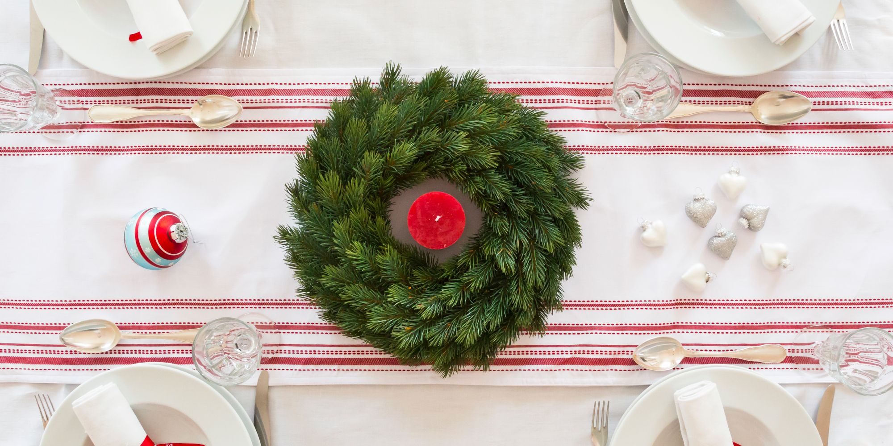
What depth would a depth sensor at the camera report for the evergreen wreath?
26.4in
What depth would a depth sensor at the camera report for the drinking glass near column 646, row 87?
28.7in
What depth would a depth sensor at the camera report for the red candle?
26.1in
What depth would a depth sensor at the camera report for the red and blue striped ornament near column 155, row 238?
28.1in
What depth would a depth sensor at the camera report for the silver spoon near column 197, row 112?
29.8in
